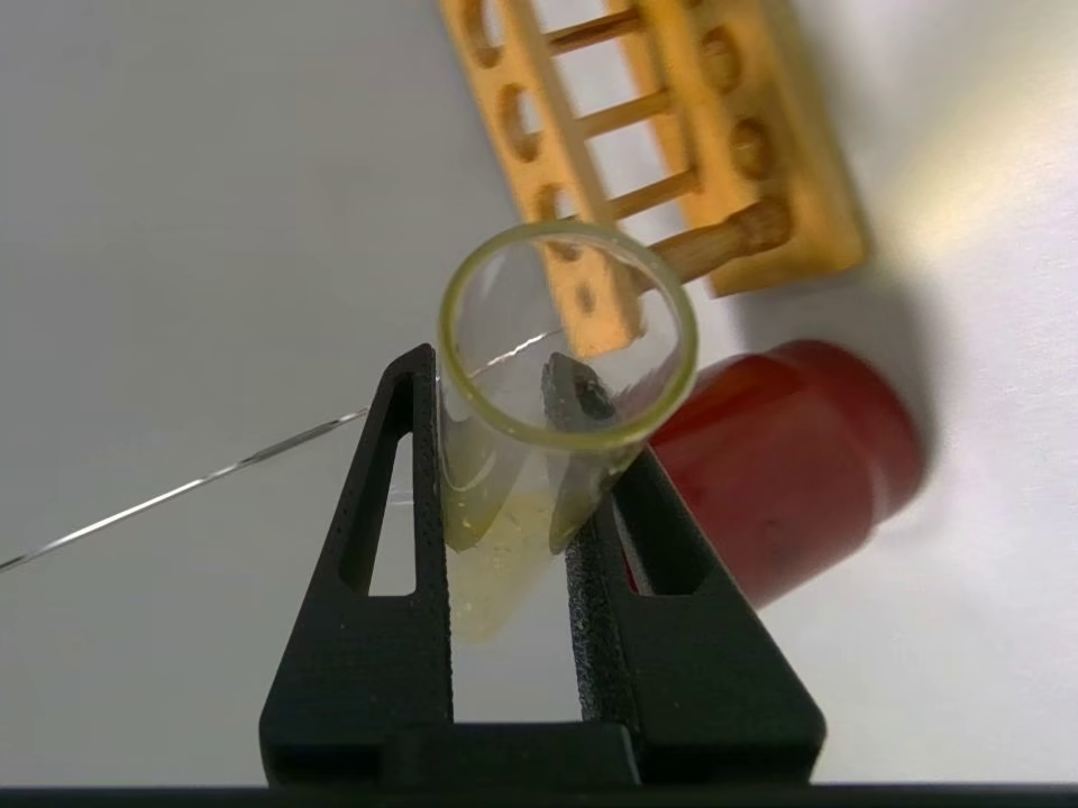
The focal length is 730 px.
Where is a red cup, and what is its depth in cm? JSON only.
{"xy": [786, 447], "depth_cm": 21.9}
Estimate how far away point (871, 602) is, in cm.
28.8
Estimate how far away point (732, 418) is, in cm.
22.4
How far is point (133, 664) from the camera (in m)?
0.389
